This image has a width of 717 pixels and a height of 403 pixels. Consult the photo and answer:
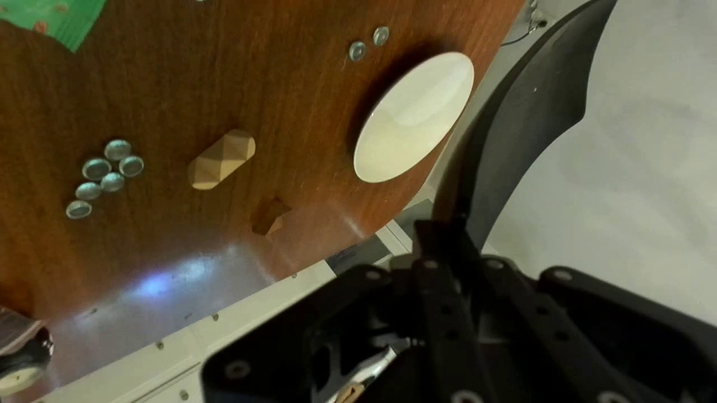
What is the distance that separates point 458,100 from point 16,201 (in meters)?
0.54

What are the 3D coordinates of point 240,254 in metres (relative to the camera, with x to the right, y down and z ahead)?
(-0.176, 0.076, 0.596)

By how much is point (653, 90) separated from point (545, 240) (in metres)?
0.90

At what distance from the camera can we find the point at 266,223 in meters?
0.56

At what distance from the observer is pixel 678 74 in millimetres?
1546

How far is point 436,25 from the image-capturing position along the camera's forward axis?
0.49 metres

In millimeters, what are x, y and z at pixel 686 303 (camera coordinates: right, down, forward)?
(1484, 461, 1881)

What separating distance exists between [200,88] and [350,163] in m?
0.28

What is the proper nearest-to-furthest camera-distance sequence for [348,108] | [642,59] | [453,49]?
[348,108] < [453,49] < [642,59]

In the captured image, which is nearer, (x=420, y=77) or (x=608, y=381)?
(x=608, y=381)

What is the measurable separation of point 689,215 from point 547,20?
3.365 ft

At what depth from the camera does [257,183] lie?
1.647 ft

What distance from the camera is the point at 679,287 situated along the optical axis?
1876 millimetres

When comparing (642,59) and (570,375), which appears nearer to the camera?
(570,375)

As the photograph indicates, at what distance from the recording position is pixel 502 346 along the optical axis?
95 millimetres

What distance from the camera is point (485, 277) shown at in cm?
12.0

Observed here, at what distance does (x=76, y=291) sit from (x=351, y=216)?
1.394 ft

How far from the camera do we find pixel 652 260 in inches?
74.85

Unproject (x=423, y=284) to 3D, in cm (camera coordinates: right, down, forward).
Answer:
(1.7, 2.2, 11.2)

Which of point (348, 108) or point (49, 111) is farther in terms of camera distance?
point (348, 108)

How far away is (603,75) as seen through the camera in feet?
5.65

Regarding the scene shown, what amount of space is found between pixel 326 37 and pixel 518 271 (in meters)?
0.34

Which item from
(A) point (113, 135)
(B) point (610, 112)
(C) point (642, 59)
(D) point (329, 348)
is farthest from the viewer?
(B) point (610, 112)
